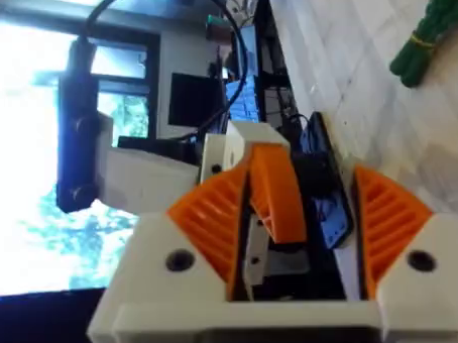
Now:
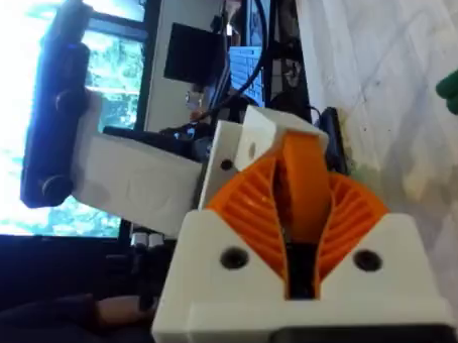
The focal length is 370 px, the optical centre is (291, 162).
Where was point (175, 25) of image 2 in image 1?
[174, 75]
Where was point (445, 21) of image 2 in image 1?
[393, 17]
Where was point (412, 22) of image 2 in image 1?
[369, 24]
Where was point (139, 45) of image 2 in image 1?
[143, 101]
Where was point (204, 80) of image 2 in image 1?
[206, 122]
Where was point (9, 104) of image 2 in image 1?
[25, 170]
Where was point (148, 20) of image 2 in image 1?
[149, 77]
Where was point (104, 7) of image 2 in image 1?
[107, 69]
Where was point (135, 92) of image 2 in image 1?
hidden
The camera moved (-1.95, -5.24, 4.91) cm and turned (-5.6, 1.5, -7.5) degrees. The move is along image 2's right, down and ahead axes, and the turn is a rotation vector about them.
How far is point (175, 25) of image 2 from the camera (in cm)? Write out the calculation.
Match in image 1: (174, 75)
Lens distortion: small
Without the rotation = (174, 75) rotated by (5.6, -1.5, 7.5) degrees = (175, 19)
Parallax in y = 19 - 25 = -6 px, too small to triangulate
Estimated depth ~ 199.9 cm
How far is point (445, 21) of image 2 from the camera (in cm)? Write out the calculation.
Match in image 1: (393, 17)
Lens distortion: small
Without the rotation = (393, 17) rotated by (5.6, -1.5, 7.5) degrees = (408, -10)
Parallax in x = 408 - 445 = -37 px
Pixels from centre = 408 - 291 = 117 px
Depth = (focal length * move right - pixels from centre * move ahead) / parallax = (370 * (-1.95) - 117 * 4.91) / (-37) = (-721.5 - 574.47) / (-37) = -1295.97 / (-37) = 35.0 cm
